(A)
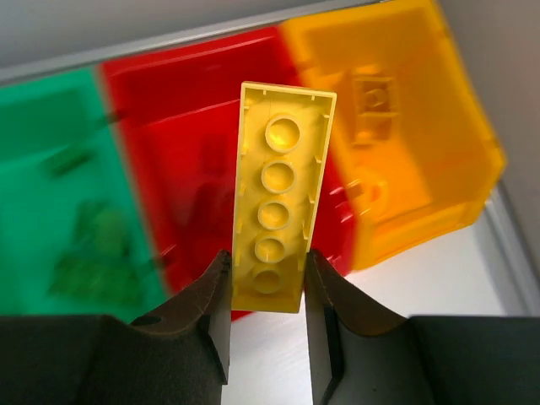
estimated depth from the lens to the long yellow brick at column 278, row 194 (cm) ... 12.0
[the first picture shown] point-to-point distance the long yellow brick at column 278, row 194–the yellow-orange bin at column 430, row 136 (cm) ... 21.0
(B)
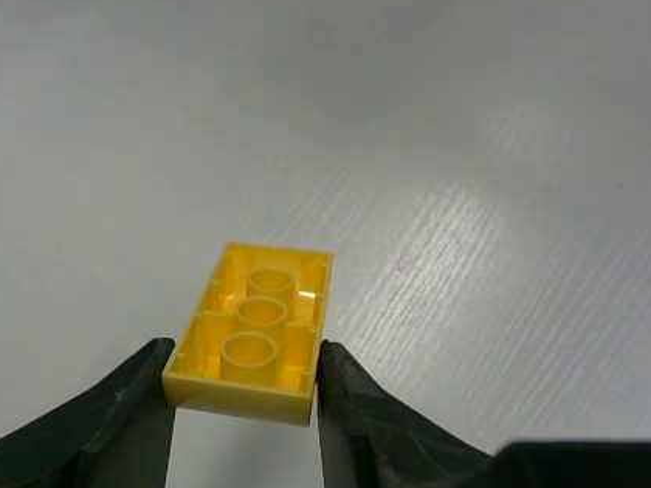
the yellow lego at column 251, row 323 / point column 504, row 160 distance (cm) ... 19.7
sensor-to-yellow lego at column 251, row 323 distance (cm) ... 14.2
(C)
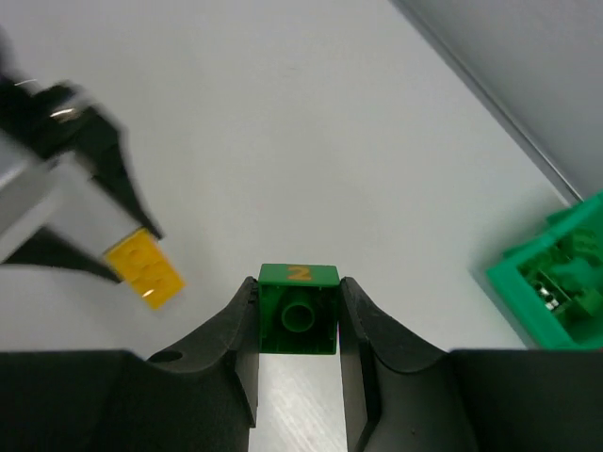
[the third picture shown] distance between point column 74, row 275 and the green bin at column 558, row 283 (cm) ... 51.5
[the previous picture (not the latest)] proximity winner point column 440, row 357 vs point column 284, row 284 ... point column 284, row 284
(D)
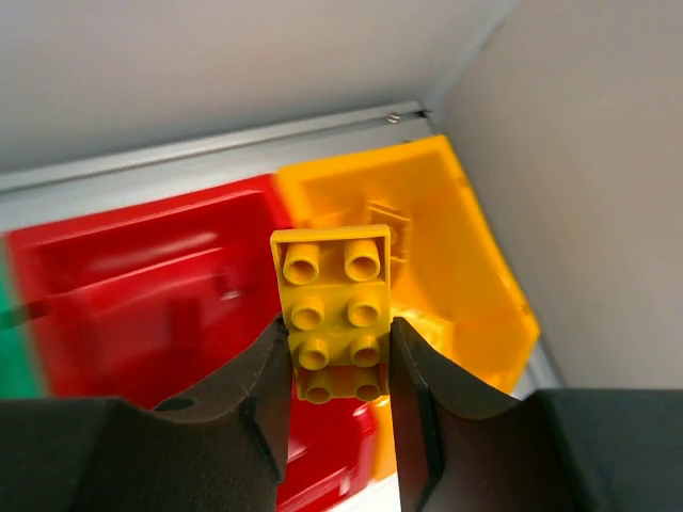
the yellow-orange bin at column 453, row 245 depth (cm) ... 27.5
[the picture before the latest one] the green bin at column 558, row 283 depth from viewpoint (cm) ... 42.7
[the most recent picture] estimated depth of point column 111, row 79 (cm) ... 23.7
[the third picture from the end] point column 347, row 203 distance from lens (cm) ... 29.9
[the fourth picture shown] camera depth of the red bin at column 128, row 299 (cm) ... 22.9
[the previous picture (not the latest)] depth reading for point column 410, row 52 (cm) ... 53.3
